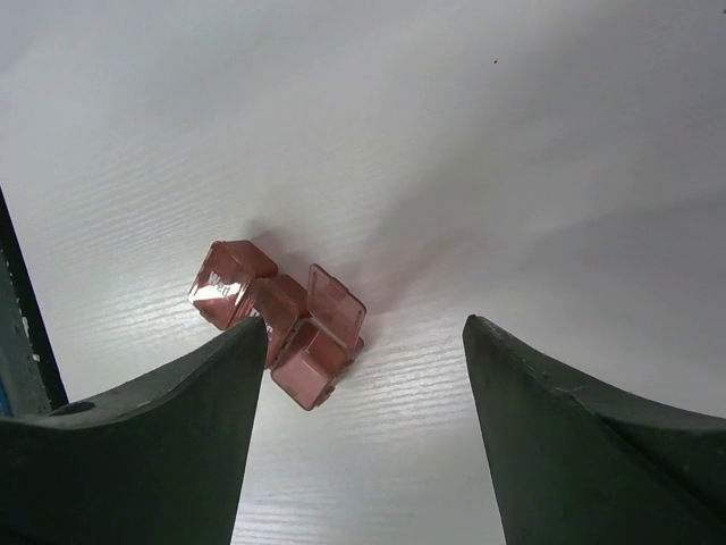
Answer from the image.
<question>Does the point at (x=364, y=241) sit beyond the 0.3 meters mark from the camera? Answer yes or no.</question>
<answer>No</answer>
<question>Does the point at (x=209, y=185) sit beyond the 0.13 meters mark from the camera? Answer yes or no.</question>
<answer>Yes</answer>
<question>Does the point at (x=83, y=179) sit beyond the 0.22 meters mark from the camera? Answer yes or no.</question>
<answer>Yes</answer>
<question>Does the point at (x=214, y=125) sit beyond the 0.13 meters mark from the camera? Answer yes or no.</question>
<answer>Yes</answer>
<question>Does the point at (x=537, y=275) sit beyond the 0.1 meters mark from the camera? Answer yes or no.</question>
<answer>Yes</answer>
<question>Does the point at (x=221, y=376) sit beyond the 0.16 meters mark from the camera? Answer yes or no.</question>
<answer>No</answer>
